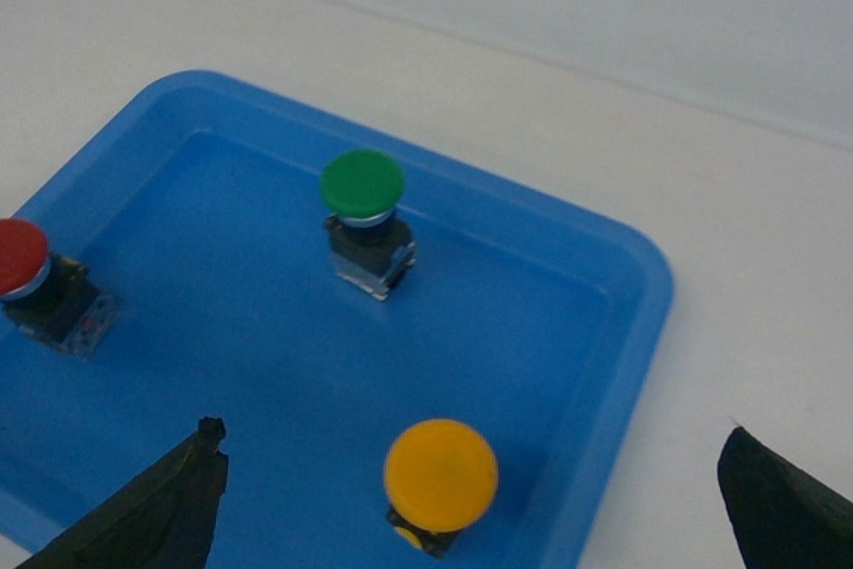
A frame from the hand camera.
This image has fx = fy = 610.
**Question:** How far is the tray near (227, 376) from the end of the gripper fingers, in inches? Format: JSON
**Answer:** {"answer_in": 9.6}

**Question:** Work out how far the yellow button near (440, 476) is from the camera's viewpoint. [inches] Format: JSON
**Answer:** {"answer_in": 8.6}

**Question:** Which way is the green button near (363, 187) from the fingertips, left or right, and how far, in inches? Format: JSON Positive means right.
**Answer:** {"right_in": -1.5}

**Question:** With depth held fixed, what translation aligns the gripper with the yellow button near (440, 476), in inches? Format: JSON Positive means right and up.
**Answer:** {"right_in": -0.1, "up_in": -3.5}

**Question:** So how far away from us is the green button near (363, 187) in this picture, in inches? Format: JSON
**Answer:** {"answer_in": 11.2}

